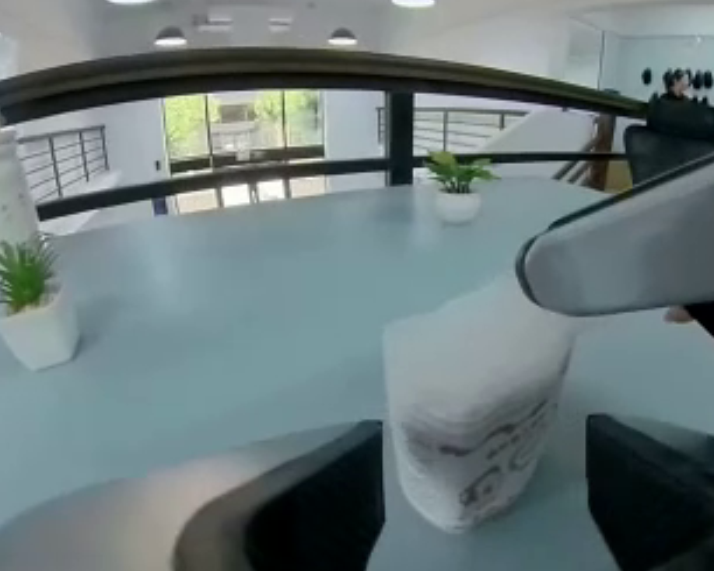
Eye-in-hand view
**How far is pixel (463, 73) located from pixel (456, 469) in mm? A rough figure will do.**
850

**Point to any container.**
(474, 416)

